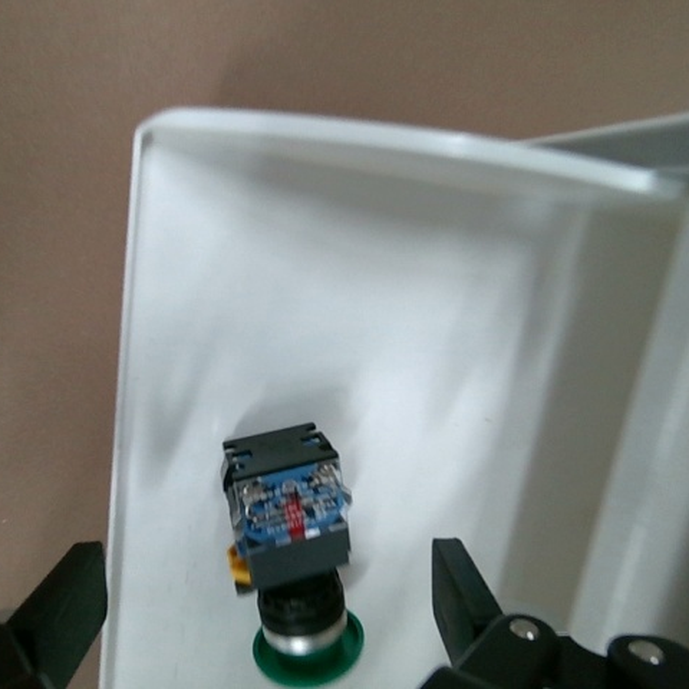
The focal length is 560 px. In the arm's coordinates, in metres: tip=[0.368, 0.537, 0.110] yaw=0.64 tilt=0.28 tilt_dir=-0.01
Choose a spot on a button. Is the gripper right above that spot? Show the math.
Button: pixel (289, 538)
Spot straight below the gripper: (265, 537)
Offset right in the picture ≈ 0.008 m
Offset up in the picture ≈ -0.001 m
Picture right, in the arm's axes = (cos(yaw), sin(yaw)) = (cos(0.64), sin(0.64)) = (0.802, 0.597)
Picture up, in the arm's axes = (-sin(yaw), cos(yaw)) = (-0.597, 0.802)
Move = offset right × picture right + offset up × picture up = 0.008 × (0.802, 0.597) + (-0.001) × (-0.597, 0.802) = (0.007, 0.004) m
Goal = tip + move = (0.368, 0.537) + (0.007, 0.004) = (0.375, 0.541) m
Length of the move = √(0.007² + 0.004²) = 0.008 m
Lined up (within 0.02 m)? 0.008 < 0.02, so yes
